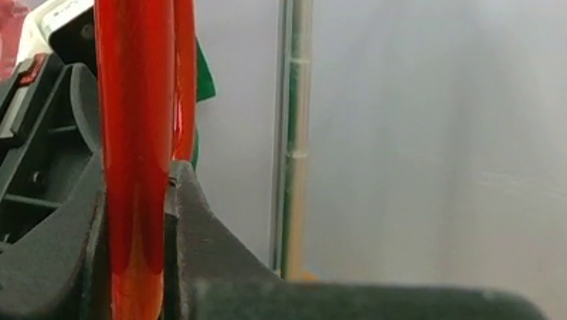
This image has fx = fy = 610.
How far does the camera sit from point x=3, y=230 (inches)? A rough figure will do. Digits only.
9
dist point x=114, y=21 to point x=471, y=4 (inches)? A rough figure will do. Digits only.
27
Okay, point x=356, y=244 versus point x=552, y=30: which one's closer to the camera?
point x=552, y=30
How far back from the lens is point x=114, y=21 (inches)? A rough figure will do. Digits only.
3
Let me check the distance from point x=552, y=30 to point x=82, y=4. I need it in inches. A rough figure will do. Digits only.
20
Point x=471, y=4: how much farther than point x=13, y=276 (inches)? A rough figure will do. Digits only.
25
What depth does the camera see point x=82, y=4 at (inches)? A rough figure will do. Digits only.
11
